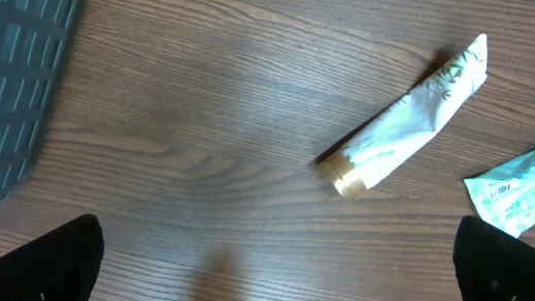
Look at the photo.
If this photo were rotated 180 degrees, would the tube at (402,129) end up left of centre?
Yes.
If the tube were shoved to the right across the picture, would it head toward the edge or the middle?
The edge.
